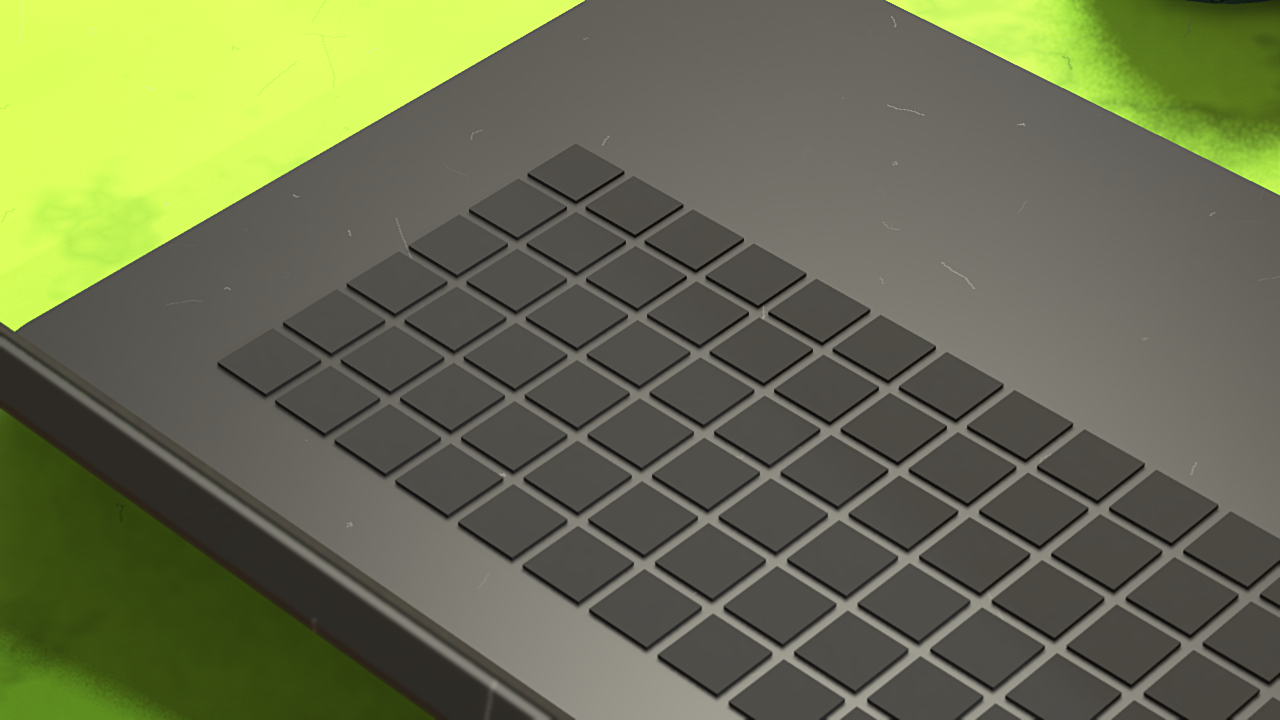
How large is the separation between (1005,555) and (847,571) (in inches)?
1.28

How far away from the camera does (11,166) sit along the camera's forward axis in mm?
820

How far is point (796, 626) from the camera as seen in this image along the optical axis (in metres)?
0.674

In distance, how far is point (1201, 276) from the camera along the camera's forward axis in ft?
2.495

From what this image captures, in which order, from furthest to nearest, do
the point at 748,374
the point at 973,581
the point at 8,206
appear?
1. the point at 8,206
2. the point at 748,374
3. the point at 973,581

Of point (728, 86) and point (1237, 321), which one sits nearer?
point (1237, 321)

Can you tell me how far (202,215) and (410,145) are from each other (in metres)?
0.052

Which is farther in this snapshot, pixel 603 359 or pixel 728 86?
pixel 728 86

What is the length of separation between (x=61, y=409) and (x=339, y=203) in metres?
0.332

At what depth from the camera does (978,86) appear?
819mm

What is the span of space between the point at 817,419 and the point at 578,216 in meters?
0.089

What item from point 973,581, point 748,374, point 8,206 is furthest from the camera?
point 8,206

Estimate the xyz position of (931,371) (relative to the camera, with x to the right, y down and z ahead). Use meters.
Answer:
(0.063, 0.002, 0.734)

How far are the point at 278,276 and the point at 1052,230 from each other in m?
0.176

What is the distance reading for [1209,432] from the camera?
71.9 centimetres

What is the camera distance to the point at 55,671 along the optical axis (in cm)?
68.5

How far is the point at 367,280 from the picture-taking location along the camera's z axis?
30.00 inches

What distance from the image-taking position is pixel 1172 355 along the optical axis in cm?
73.9

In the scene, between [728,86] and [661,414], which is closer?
[661,414]

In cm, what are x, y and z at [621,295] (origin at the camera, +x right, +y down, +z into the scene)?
(-0.4, -1.4, 75.7)

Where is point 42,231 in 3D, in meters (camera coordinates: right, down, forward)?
(-0.141, -0.030, 0.799)

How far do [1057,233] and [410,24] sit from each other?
188mm

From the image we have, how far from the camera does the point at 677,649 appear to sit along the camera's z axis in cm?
66.9
